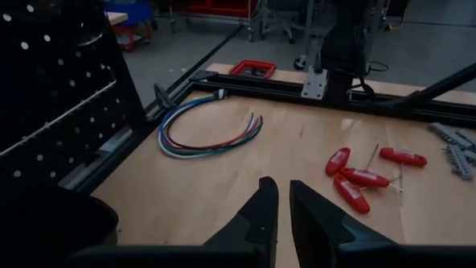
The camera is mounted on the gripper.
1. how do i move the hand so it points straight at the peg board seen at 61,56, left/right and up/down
left: 28.8 cm / up: 5.1 cm
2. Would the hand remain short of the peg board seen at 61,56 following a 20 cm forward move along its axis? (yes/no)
yes
